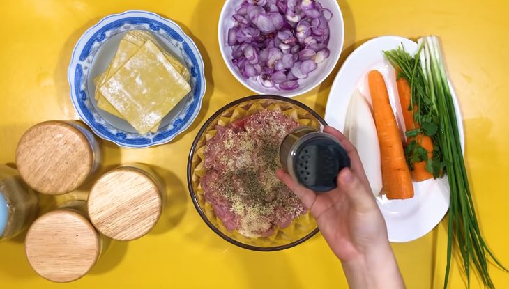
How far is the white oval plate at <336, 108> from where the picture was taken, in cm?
It's about 78.4cm away.
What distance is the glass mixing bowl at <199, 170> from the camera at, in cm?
About 74.7cm from the camera.
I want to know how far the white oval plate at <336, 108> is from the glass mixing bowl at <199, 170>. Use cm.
That's roughly 21.2cm.
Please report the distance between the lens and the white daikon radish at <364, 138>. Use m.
0.779m from the camera.
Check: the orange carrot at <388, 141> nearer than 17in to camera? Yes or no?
No.
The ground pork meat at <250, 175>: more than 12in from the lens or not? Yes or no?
Yes.
